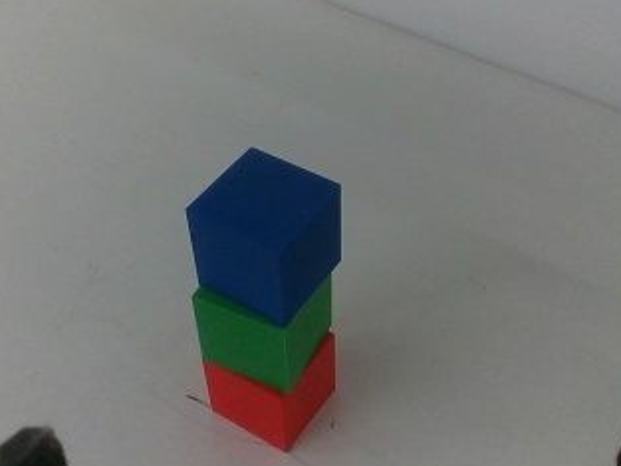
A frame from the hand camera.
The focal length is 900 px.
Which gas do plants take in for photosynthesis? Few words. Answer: Carbon dioxide
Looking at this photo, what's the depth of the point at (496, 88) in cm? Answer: 67.9 centimetres
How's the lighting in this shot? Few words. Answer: Dim, soft and fairly even
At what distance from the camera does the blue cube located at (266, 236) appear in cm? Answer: 37.5 centimetres
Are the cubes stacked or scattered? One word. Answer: Stacked
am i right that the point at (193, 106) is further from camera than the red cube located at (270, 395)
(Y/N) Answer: Y
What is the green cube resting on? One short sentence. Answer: The green cube is resting on the red cube.
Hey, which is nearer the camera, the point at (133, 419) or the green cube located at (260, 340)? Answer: the green cube located at (260, 340)
